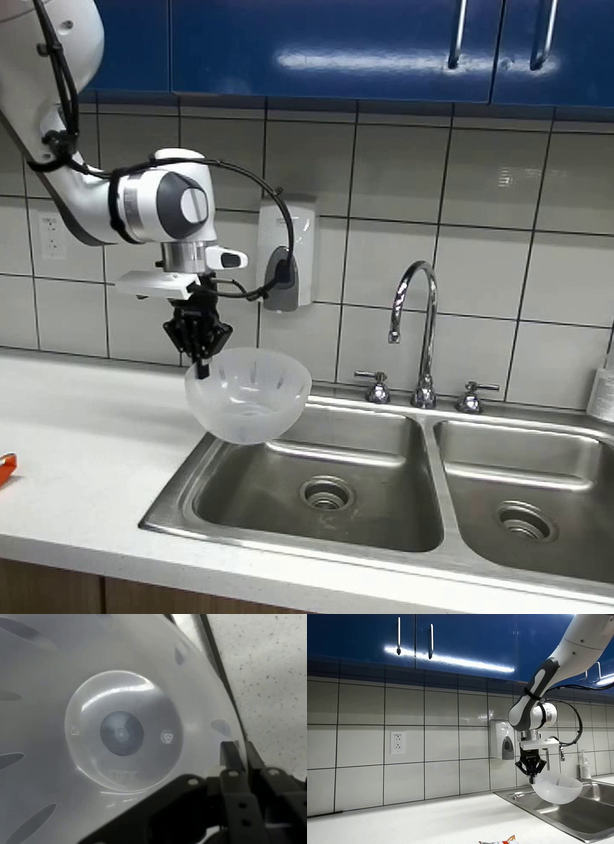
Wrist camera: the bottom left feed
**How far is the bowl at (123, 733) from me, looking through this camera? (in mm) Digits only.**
252

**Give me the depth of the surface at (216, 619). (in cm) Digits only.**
26.4

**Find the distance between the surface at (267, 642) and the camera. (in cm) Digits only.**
26.2

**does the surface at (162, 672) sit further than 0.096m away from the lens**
yes

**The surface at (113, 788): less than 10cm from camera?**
no

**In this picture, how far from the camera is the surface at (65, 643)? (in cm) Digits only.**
21.3

